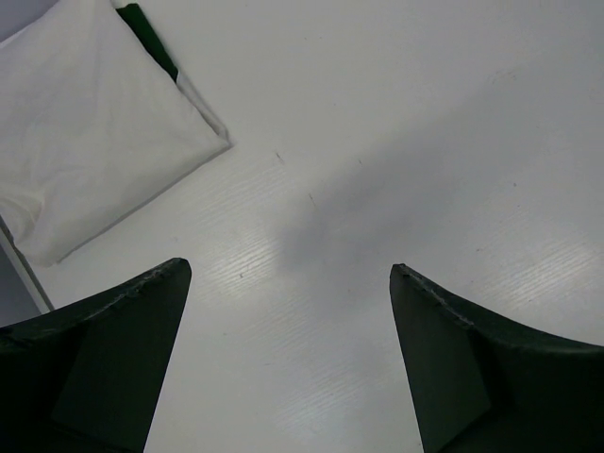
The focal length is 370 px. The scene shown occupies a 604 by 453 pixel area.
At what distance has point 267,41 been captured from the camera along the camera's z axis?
15.47 inches

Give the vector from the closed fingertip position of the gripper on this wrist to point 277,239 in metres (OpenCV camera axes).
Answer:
(-0.020, -0.007, 0.246)

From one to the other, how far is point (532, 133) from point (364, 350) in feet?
0.950

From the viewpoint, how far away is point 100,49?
362 millimetres

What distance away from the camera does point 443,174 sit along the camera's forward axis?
0.389 meters

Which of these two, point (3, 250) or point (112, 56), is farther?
point (3, 250)

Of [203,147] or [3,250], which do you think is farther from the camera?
[3,250]

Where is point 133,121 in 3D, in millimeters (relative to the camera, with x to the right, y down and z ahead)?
(-163, -105, 355)

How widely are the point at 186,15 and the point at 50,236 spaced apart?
0.270 metres

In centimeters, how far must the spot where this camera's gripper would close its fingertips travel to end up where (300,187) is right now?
25.2

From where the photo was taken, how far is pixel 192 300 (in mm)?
400

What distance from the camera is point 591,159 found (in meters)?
0.384

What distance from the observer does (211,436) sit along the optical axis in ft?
1.317

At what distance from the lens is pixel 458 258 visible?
1.281 feet

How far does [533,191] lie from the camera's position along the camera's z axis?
1.268 ft

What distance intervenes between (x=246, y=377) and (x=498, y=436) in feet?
1.187

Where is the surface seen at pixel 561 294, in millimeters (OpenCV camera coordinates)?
(274, 69, 388)

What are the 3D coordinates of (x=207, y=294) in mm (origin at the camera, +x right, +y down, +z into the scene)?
(-102, 70, 399)

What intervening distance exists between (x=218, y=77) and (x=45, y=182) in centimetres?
20.2

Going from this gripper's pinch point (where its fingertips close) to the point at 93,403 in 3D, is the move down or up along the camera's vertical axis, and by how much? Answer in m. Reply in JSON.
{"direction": "down", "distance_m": 0.023}

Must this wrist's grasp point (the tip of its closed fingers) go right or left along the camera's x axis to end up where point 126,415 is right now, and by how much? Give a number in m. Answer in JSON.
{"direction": "left", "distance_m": 0.042}

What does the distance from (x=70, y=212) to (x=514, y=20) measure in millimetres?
494

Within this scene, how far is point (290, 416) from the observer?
0.398 metres

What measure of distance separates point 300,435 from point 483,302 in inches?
9.56
